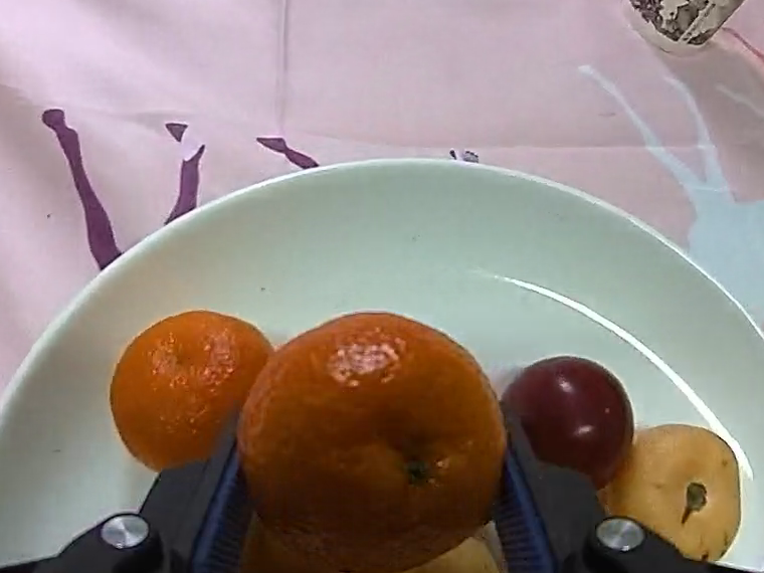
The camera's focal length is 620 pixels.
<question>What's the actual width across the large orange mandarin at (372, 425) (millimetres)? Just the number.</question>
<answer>43</answer>
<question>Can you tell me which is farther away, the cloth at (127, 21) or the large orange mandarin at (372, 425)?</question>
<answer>cloth</answer>
